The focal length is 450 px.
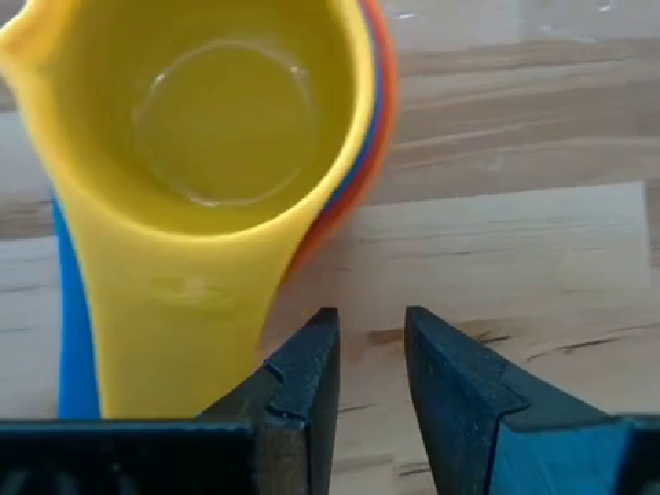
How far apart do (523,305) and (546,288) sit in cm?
1.1

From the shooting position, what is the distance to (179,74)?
140 millimetres

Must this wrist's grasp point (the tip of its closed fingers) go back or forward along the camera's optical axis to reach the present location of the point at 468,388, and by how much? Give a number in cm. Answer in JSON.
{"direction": "back", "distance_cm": 4.1}

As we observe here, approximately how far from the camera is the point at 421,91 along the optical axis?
0.159 meters

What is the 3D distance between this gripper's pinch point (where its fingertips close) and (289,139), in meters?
0.069

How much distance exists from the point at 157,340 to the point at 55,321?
8.6cm

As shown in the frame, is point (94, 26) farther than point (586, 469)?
Yes

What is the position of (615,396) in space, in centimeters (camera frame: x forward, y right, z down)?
(16.1, 10.4, 5.5)

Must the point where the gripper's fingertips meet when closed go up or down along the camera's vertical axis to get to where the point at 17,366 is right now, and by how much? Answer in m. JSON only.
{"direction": "down", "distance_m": 0.023}

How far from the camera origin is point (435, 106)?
15.9 cm

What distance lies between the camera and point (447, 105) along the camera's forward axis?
159mm

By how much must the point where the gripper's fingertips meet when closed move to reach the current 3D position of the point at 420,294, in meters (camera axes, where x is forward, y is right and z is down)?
(0.050, 0.020, -0.002)

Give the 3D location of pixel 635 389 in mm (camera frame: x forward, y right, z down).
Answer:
(161, 112, 52)

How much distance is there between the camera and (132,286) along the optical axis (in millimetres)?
92

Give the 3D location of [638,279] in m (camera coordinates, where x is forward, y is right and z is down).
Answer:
(0.161, 0.113, 0.012)

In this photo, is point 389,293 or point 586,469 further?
point 389,293

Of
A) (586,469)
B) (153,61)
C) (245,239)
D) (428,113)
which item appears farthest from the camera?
(428,113)

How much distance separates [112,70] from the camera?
11.9 cm

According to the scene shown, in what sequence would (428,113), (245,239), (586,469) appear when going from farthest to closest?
(428,113) > (245,239) > (586,469)

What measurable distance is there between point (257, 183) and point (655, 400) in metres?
0.163

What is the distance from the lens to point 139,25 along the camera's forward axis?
121 millimetres

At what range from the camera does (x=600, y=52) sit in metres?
0.160

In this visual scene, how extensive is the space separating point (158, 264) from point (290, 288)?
0.229 feet

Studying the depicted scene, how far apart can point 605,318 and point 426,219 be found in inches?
2.95

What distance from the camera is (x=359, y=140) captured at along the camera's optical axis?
0.092m

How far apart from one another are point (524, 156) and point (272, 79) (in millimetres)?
92

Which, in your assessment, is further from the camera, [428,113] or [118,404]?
[428,113]
